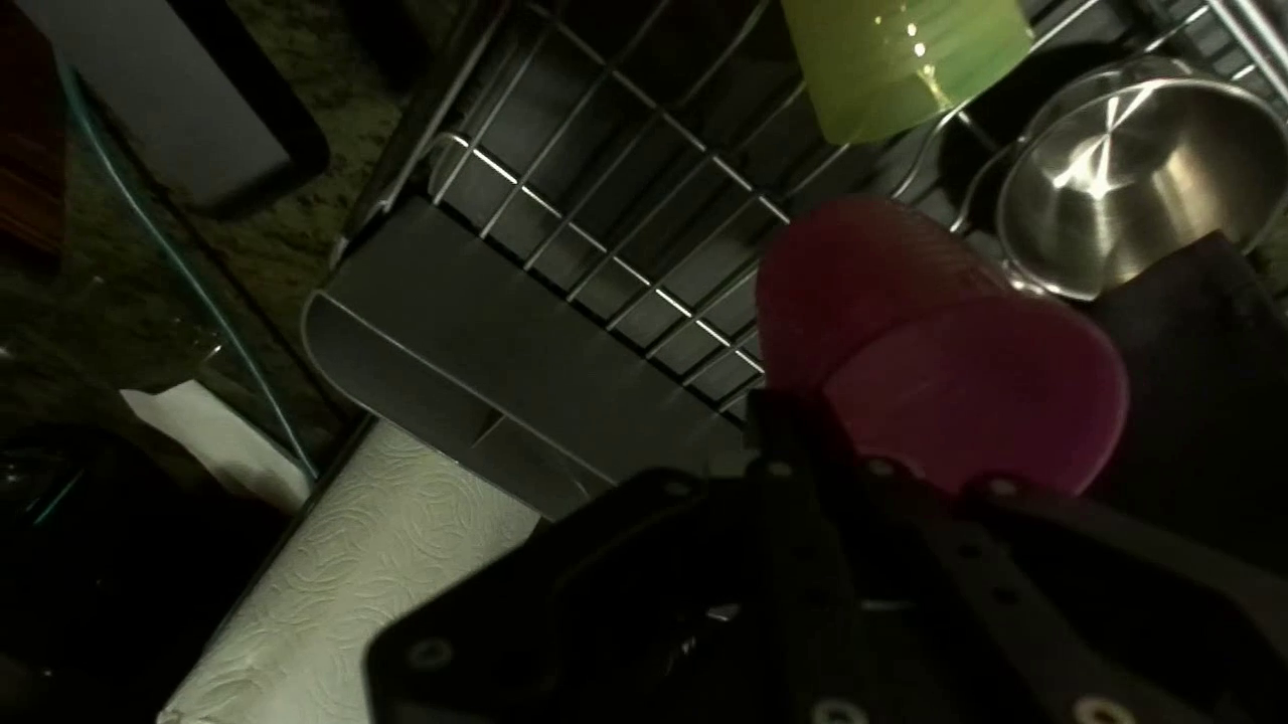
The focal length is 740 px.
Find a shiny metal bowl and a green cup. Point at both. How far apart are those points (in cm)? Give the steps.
Shiny metal bowl: pixel (1136, 191), depth ≈ 29.0 cm
Green cup: pixel (907, 70), depth ≈ 23.9 cm
Gap in the image plane ≈ 11.1 cm
Depth gap = 29.0 - 23.9 = 5.1 cm
Distance = √(gap in the image plane² + depth gap²) = √(11.1² + 5.1²) = 12.2 cm
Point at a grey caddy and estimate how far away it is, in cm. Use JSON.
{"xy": [523, 342], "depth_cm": 39.3}
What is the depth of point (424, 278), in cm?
37.2
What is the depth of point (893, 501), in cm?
11.7
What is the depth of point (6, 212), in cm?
69.3
